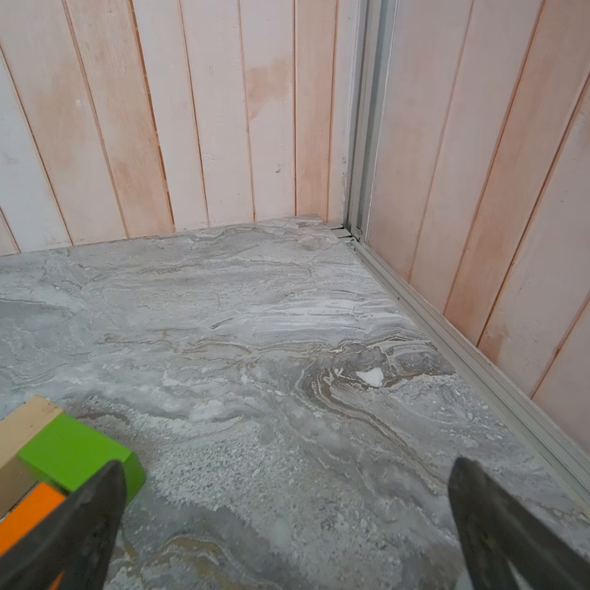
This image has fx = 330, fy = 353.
in gripper-cam coordinates, is the orange block at pixel 44,498 an up move or a down move?
Answer:
down
How far is the orange block at pixel 44,498 displaced sideways from the gripper fingers?
Answer:
left by 0.126 metres
Depth reading at the orange block at pixel 44,498?
Answer:
approx. 0.169 metres
Could you tell me how far to the left or right the green block at pixel 68,451 is from the fingers?
Answer:
left by 0.128 metres
Can you tell how far the green block at pixel 68,451 is from the camera?
Answer:
approx. 0.189 metres
